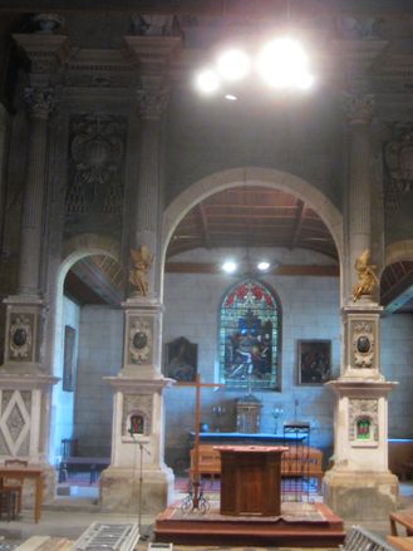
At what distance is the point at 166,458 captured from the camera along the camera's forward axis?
81.0ft

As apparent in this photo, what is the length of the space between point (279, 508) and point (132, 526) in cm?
228

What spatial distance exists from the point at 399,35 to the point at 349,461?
7.35 metres

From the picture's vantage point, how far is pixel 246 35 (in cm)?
1460

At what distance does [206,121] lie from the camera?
55.7 ft

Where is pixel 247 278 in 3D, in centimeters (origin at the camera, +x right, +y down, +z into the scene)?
(112, 7, 2629)

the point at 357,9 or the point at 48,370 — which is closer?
the point at 357,9

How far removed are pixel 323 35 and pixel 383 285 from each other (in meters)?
8.16

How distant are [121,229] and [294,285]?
10545 mm

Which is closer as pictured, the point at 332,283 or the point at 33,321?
the point at 33,321

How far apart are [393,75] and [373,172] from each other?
1.76 m

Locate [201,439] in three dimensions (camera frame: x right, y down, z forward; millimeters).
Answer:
(-101, 3419, 20452)

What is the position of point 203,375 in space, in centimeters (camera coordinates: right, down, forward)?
(-6, 266, 2601)

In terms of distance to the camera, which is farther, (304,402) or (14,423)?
(304,402)

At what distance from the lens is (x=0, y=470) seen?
14.3m

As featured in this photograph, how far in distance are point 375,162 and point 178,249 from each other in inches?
397

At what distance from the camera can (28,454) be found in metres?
15.3

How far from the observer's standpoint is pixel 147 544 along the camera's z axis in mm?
11741

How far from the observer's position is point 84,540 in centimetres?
1008

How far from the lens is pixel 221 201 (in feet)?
68.9

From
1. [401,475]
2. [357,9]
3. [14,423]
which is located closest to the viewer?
[357,9]

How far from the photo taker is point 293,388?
25.6 metres

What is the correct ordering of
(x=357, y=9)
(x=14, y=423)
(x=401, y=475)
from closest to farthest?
(x=357, y=9) < (x=14, y=423) < (x=401, y=475)
